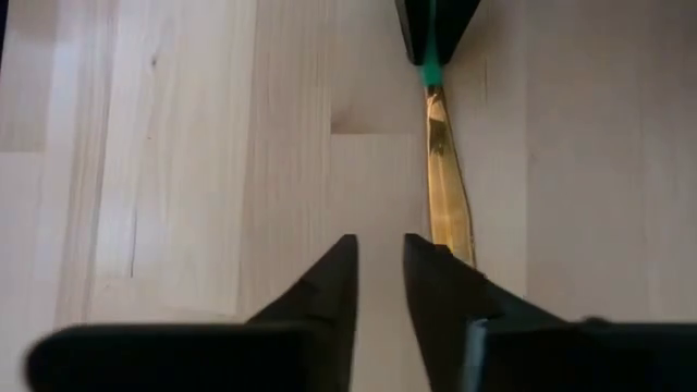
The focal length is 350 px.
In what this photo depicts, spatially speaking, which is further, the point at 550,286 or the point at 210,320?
the point at 210,320

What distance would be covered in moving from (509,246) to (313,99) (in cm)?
12.2

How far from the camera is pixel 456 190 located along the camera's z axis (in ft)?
0.550

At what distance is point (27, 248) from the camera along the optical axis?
222mm

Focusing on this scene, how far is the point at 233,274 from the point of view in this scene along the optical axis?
190mm

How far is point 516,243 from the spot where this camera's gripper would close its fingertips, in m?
0.084

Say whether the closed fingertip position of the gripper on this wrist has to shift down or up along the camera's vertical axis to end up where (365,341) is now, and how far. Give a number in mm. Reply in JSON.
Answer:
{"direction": "down", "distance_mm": 53}

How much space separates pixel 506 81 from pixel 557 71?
22mm

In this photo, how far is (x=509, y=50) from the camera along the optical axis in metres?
0.169

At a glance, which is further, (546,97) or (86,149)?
(86,149)

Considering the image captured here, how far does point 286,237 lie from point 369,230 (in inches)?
1.73

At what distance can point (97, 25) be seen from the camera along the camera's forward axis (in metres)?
0.226

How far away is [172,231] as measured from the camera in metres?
0.200

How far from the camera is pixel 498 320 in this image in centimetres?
5.8

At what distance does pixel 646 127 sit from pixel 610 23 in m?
0.051

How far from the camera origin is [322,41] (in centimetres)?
19.0

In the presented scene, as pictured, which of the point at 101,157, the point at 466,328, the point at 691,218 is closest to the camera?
the point at 466,328

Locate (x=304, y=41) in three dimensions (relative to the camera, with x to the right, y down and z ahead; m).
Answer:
(-0.024, -0.084, 0.193)

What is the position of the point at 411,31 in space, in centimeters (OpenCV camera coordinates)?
(2.9, -7.4, 16.0)

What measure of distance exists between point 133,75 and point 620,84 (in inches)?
10.35

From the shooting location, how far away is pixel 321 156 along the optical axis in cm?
18.5

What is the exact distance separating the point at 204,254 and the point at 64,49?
0.171 metres

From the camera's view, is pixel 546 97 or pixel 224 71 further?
pixel 224 71

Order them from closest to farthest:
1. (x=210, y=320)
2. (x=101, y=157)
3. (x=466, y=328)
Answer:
(x=466, y=328) < (x=210, y=320) < (x=101, y=157)

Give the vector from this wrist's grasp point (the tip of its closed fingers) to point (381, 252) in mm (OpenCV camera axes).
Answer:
(6, 10, 65)

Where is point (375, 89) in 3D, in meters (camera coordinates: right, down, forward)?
(0.014, -0.054, 0.182)

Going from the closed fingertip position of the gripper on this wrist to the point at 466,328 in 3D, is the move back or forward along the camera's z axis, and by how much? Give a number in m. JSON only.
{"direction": "back", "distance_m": 0.047}
